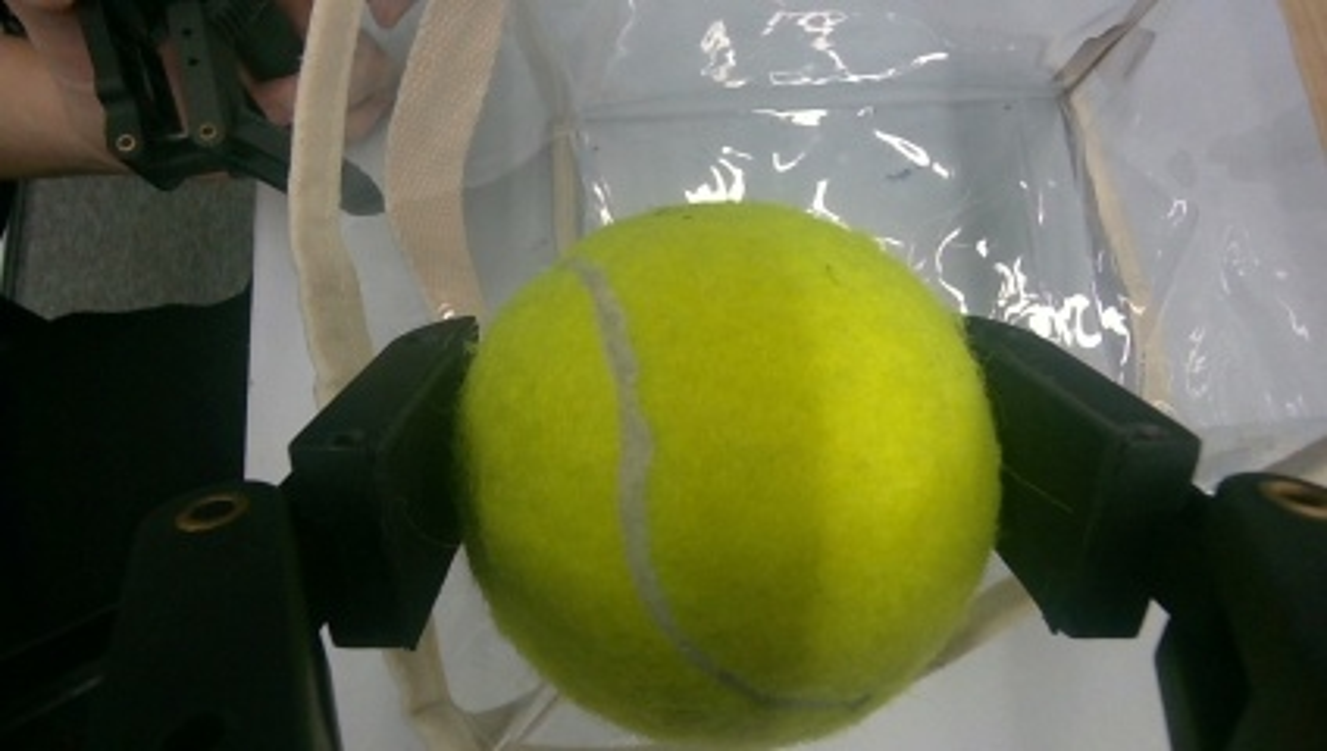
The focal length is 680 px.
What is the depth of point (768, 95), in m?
0.322
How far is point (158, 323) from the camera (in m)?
0.428
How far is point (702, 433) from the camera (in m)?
0.069
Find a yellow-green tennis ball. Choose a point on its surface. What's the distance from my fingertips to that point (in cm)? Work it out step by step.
Where the fingertips would meet: pixel (716, 414), depth ≈ 11.2 cm
Yellow-green tennis ball: pixel (730, 449), depth ≈ 6.8 cm
Forward = object depth − fingertip depth = 6.8 − 11.2 = -4.4 cm
Right of the fingertips ≈ -0.2 cm
Down from the fingertips ≈ 0.1 cm
Straight-line distance = √(forward² + right² + down²) = √((-4.4)² + (-0.2)² + 0.1²) = 4.4 cm
